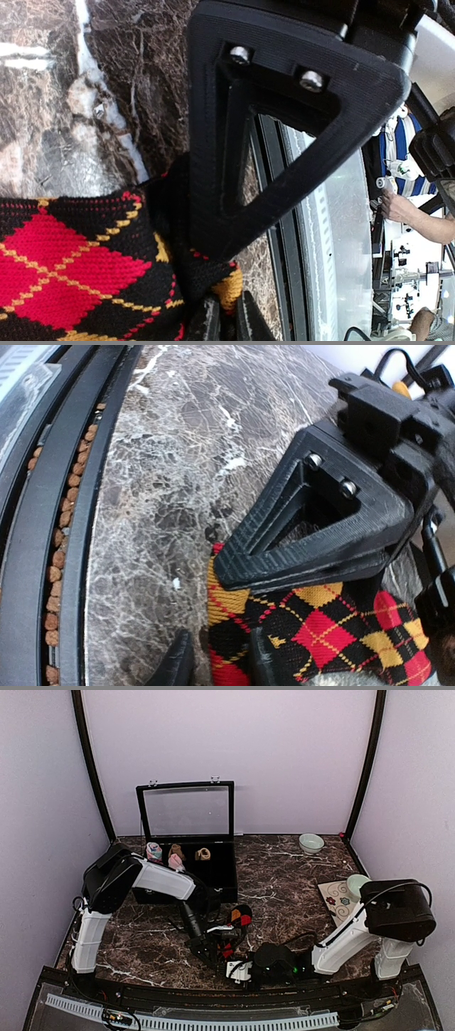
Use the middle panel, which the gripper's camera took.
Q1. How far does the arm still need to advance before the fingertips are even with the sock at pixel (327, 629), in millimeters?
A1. 19 millimeters.

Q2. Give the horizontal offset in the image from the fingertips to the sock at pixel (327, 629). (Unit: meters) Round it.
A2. 0.06 meters right.

